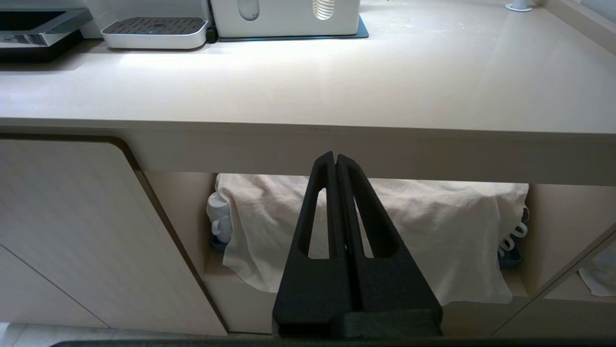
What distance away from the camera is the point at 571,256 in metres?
0.631

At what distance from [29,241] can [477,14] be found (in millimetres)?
1107

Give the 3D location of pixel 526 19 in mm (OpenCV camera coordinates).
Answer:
(478, -347, 684)

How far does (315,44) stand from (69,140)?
1.442 ft

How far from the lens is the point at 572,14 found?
2.142 feet

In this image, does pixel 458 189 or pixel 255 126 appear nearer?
pixel 255 126

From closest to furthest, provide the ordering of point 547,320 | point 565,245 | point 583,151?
point 583,151, point 565,245, point 547,320

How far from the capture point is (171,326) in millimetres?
998

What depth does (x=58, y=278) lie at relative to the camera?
0.797m

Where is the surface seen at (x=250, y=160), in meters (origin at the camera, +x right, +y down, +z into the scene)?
(-0.088, -0.025, 0.470)

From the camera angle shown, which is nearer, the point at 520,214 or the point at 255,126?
the point at 255,126

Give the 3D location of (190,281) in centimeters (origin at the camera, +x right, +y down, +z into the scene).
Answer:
(-28.6, 25.2, 75.9)

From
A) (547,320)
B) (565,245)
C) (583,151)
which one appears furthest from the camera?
(547,320)

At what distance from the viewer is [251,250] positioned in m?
0.789

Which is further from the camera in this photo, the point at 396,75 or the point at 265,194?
the point at 265,194

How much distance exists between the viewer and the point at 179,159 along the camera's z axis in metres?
0.481

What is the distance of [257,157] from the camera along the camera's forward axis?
1.527 feet

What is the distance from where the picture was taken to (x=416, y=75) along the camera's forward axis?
50.7 centimetres

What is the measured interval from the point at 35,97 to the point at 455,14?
82.6cm

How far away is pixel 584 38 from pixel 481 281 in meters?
0.545

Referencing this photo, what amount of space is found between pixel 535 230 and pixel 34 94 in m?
1.014

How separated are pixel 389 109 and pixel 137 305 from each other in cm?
88.5

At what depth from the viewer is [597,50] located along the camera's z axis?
567 millimetres
